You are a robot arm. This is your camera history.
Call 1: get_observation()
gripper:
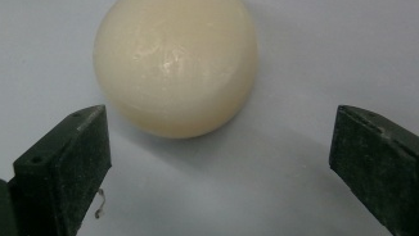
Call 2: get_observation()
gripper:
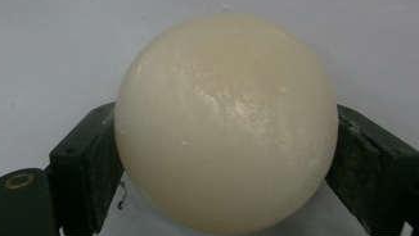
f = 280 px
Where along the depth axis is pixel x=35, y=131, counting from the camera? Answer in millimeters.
111
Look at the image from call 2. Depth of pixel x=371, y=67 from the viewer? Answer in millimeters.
111
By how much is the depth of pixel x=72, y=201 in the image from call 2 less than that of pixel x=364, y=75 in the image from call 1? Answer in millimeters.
55
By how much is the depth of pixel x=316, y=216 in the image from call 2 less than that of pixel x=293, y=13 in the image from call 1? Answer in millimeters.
33
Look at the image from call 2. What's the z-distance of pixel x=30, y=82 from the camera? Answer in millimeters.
116
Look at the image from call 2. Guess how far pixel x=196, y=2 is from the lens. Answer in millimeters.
121
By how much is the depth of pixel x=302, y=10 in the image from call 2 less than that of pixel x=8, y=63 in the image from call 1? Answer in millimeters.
35
